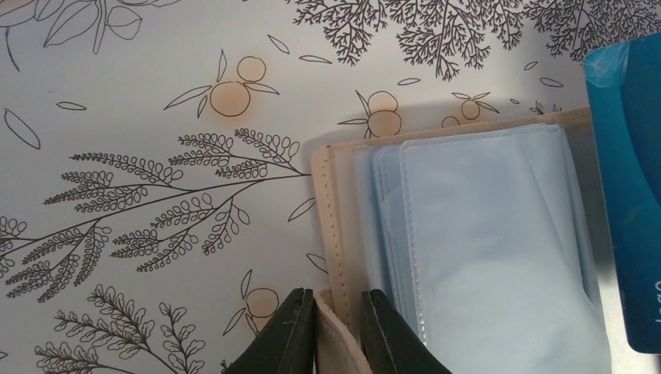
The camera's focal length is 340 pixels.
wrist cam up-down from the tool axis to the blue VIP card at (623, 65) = 0.063 meters up.
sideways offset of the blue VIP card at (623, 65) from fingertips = 0.074 meters right.
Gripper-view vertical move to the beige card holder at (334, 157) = Up.
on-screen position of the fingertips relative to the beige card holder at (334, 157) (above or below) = Below.
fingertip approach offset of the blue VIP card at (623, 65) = 0.022 meters.
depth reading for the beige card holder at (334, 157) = 0.101 meters.
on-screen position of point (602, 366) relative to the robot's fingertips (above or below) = Below.
